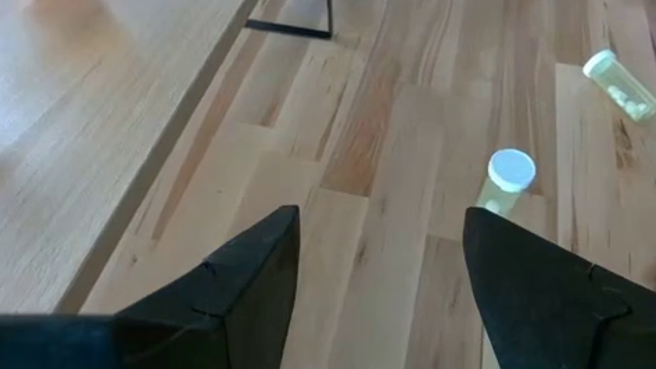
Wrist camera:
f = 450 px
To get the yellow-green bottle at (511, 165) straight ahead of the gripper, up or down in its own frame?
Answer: down
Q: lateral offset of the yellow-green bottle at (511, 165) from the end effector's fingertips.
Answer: 86 millimetres to the right
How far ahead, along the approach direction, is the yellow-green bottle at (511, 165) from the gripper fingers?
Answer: 153 millimetres
